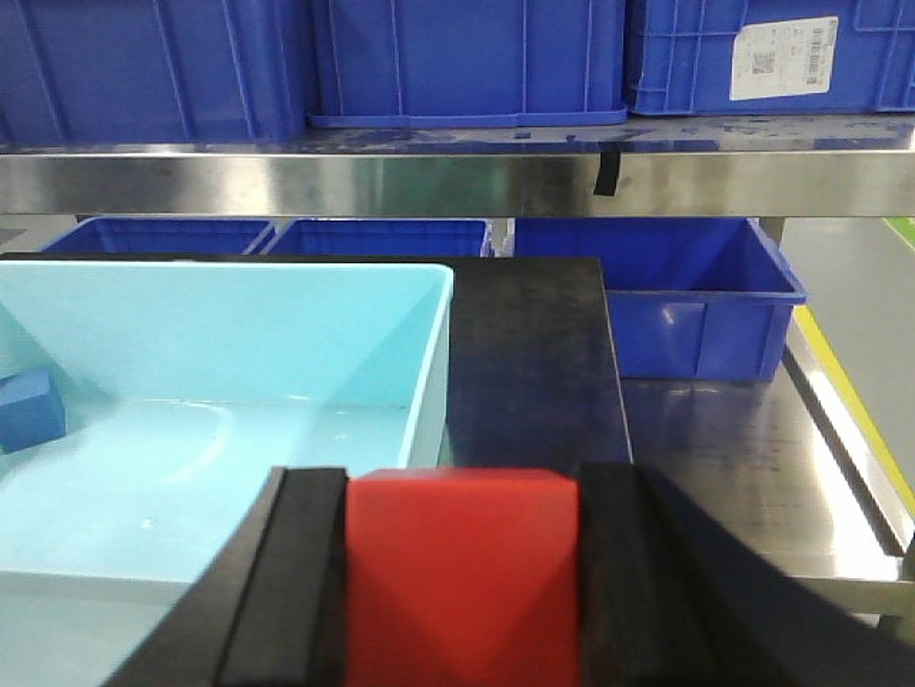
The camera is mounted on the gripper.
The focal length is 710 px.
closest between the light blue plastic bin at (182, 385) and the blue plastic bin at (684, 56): The light blue plastic bin
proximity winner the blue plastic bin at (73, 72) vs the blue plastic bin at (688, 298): The blue plastic bin at (73, 72)
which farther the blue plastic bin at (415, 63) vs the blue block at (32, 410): The blue plastic bin
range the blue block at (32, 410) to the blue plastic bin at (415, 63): 51.2 centimetres
